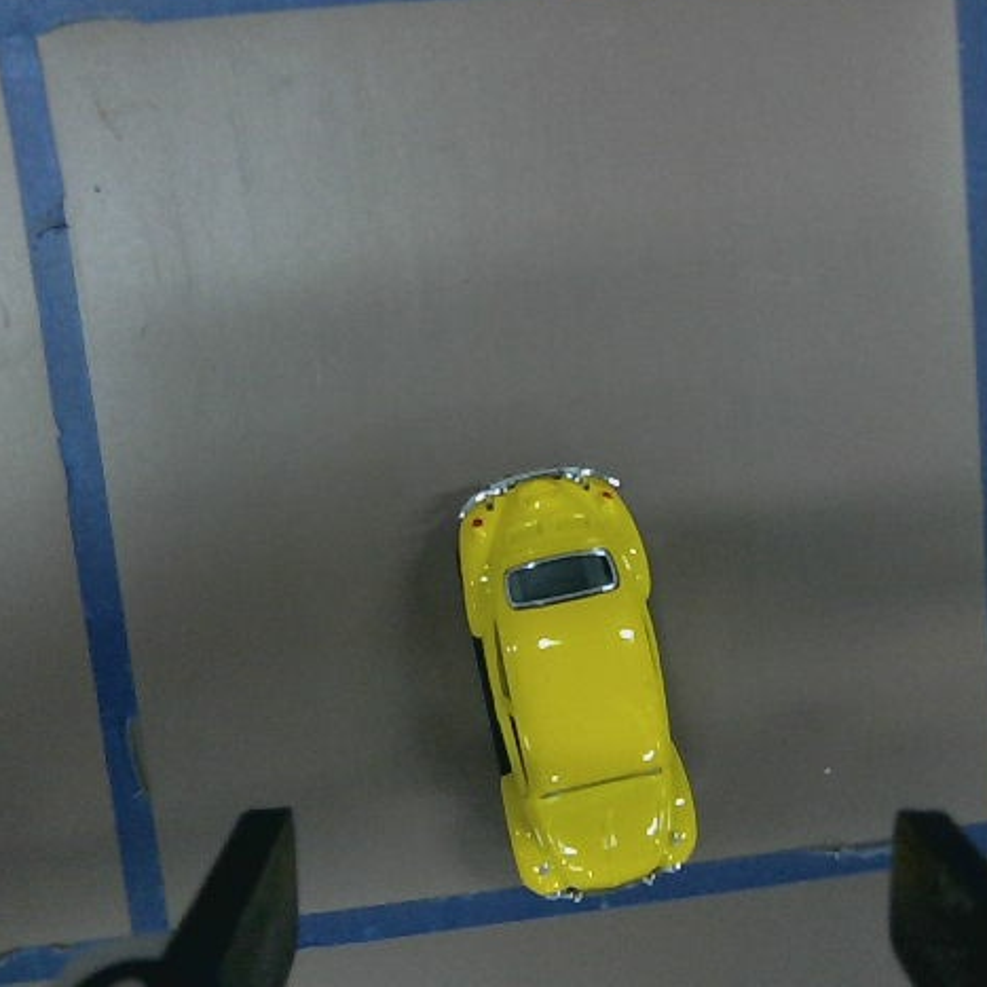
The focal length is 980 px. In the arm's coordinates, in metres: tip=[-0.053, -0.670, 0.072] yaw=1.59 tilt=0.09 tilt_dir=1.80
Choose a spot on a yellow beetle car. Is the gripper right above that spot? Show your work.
Yellow beetle car: pixel (573, 690)
Spot straight below the gripper: (539, 703)
Error right in the picture ≈ 0.008 m
Error up in the picture ≈ 0.003 m
Picture right, in the arm's axes = (cos(yaw), sin(yaw)) = (cos(1.59), sin(1.59)) = (-0.019, 1.000)
Picture up, in the arm's axes = (-sin(yaw), cos(yaw)) = (-1.000, -0.019)
Move = error right × picture right + error up × picture up = 0.008 × (-0.019, 1.000) + 0.003 × (-1.000, -0.019) = (-0.003, 0.008) m
Goal = tip + move = (-0.053, -0.670) + (-0.003, 0.008) = (-0.056, -0.662) m
Distance to move = √((-0.003)² + 0.008²) = 0.009 m
Lined up (within 0.02 m)? 0.009 < 0.02, so yes
